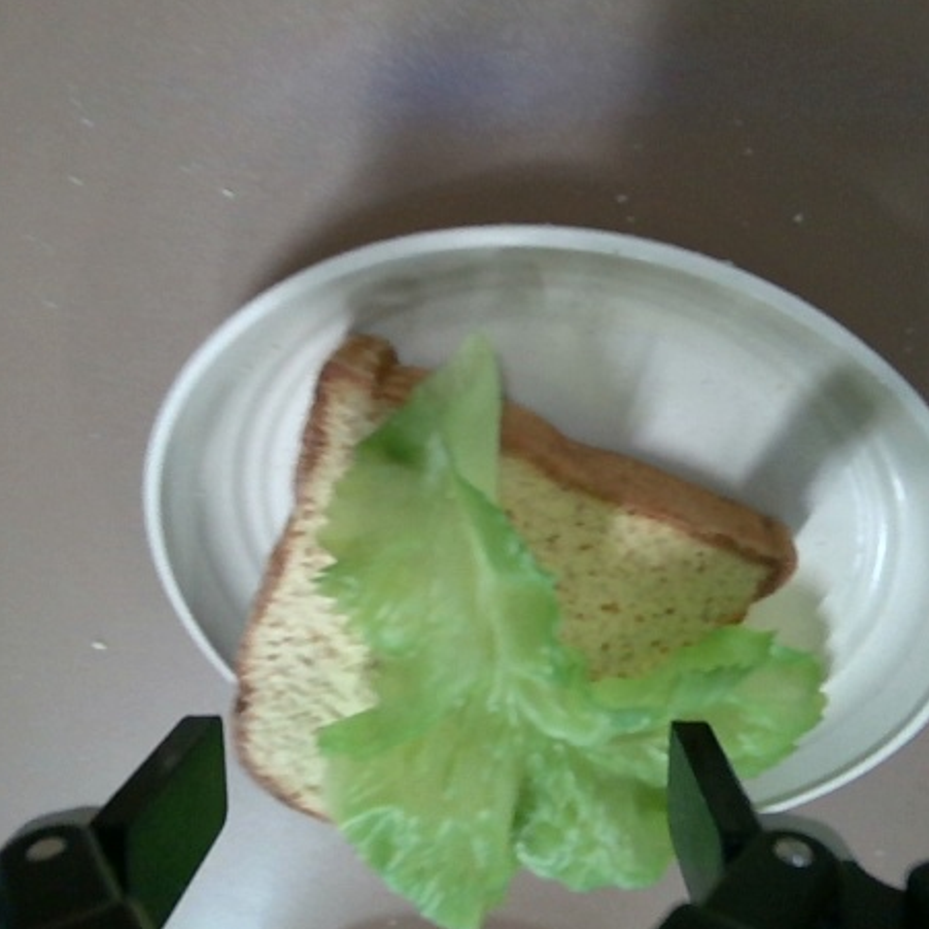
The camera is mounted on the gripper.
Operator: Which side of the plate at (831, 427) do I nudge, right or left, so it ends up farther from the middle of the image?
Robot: Left
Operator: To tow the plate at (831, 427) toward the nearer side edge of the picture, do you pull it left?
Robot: No
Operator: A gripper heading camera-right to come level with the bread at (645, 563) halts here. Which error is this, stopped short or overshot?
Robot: Stopped short
